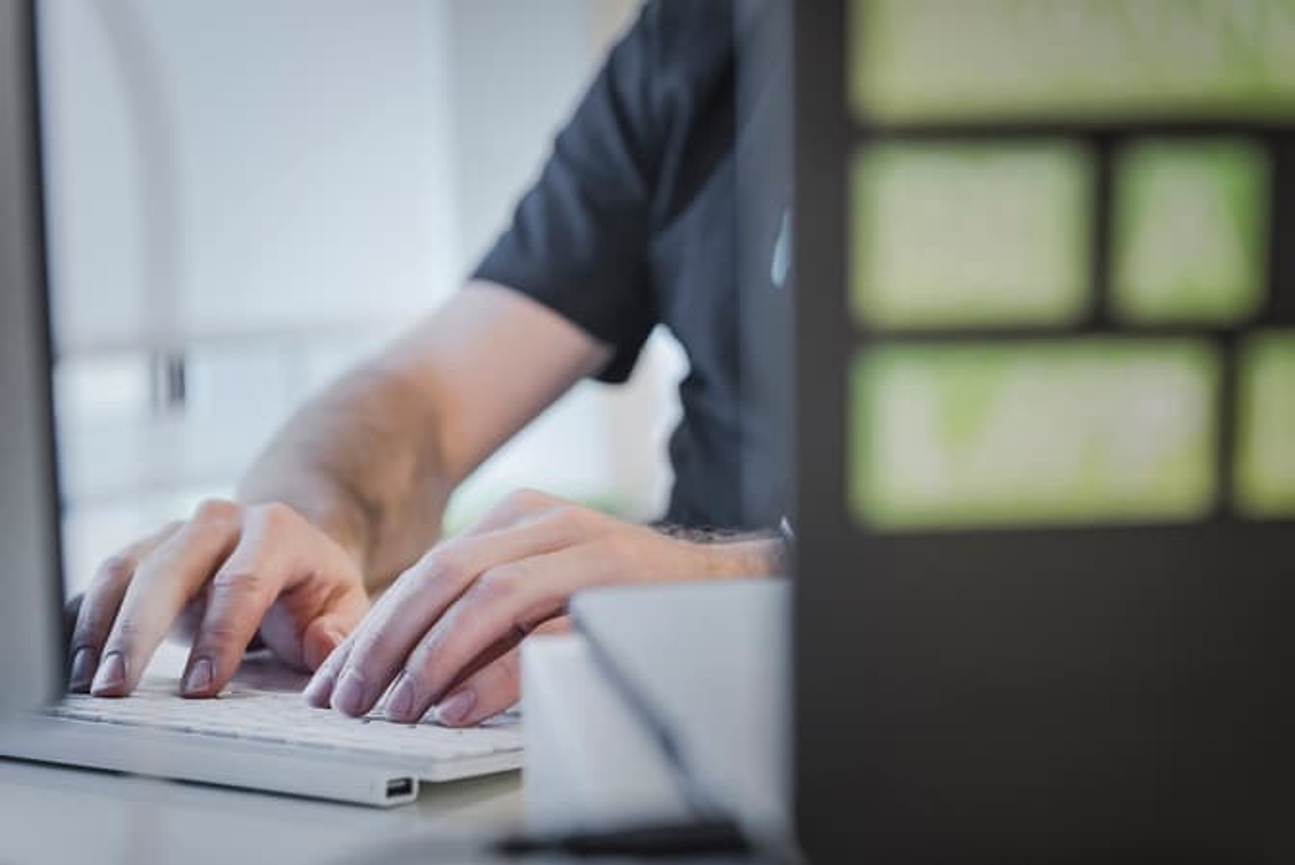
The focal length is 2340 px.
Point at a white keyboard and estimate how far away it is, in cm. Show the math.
Position in the image: (290, 721)
Opposite edges: (47, 709), (521, 744)
Size in pixels = sqrt((521 - 47)^2 + (744 - 709)^2) = 475 px
Real size: about 22.0 cm
Distance = focal length * real size / size in pixels = 2340 * 22.0 / 475 = 108.4 cm
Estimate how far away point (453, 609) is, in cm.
109.6
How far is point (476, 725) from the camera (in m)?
1.101
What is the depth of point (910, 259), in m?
0.740
